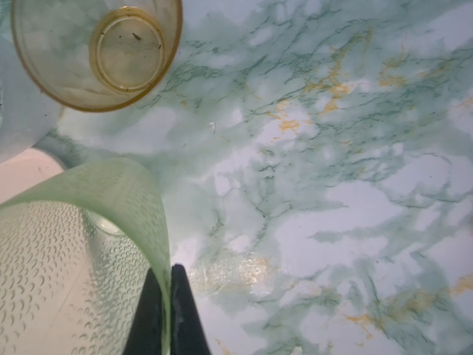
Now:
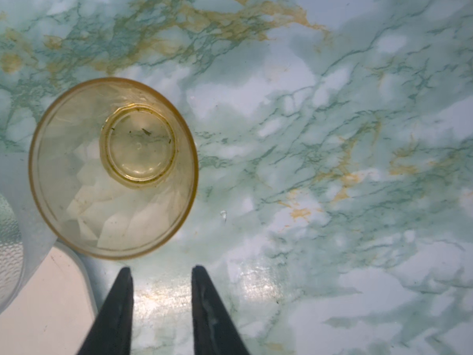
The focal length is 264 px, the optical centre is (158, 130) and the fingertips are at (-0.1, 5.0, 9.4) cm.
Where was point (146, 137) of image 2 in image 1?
[137, 45]
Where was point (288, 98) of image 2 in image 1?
[280, 6]
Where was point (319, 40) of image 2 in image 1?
out of view
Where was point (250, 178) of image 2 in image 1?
[239, 89]
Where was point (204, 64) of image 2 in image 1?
out of view
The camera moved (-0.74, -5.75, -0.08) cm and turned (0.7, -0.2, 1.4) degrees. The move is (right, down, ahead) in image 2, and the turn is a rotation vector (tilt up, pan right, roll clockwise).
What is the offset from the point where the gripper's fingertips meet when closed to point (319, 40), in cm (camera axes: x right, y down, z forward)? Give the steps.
Same point in image 1: out of view, so can't triangulate
Depth: about 17.5 cm
Right of the camera: about 10.6 cm
Down from the camera: about -5.6 cm
From the fingertips = (right, down, depth) - fingertips = (10.6, -5.6, 17.5) - (-0.1, 5.0, 9.4) = (10.7, -10.6, 8.1) cm
Between the fingers? no
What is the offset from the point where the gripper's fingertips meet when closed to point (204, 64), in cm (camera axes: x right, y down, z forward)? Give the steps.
Same point in image 1: out of view, so can't triangulate
Depth: about 18.1 cm
Right of the camera: about 3.1 cm
Down from the camera: about -4.3 cm
From the fingertips = (right, down, depth) - fingertips = (3.1, -4.3, 18.1) - (-0.1, 5.0, 9.4) = (3.2, -9.3, 8.7) cm
Between the fingers? no
